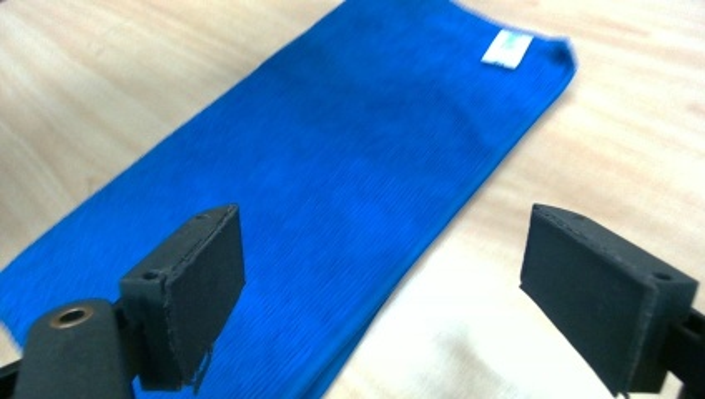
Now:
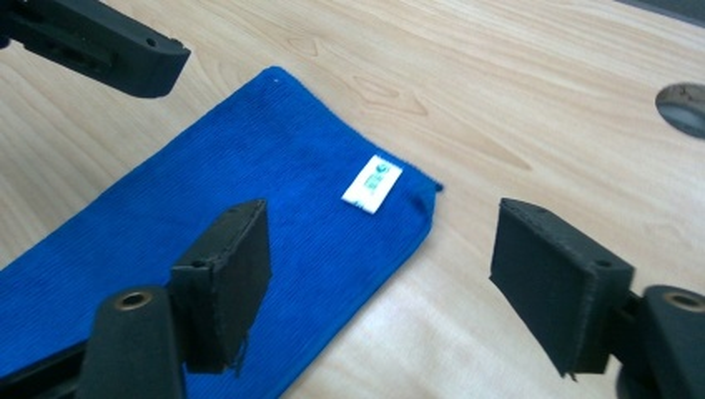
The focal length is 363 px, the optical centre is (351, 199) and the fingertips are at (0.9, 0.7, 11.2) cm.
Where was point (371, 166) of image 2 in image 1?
[502, 36]
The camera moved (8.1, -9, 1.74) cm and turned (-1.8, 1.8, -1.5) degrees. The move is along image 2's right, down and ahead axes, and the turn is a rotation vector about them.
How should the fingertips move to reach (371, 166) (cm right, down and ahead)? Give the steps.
Match in image 1: (502, 36)
Lens distortion: small
Corrected for the turn = (502, 36) rotated by (1.8, -1.8, 1.5) degrees = (495, 28)
Parallax in y = 28 - 166 = -138 px
Pixels from centre = 28 - 199 = -171 px
Depth = (focal length * move down - pixels from centre * move ahead) / parallax = (363 * (-9) - (-171) * 1.74) / (-138) = (-3267 - (-297.54)) / (-138) = -2969.46 / (-138) = 21.5 cm
Right of the camera = (x - centre x) * depth / focal length = (371 - 351) * 21.5 / 363 = 1.2 cm
Down from the camera = (y - centre y) * depth / focal length = (166 - 199) * 21.5 / 363 = -2.0 cm
Offset = (right, down, depth) - fingertips = (1.2, -2.0, 21.5) - (0.9, 0.7, 11.2) = (0.3, -2.7, 10.3) cm
Between the fingers? no
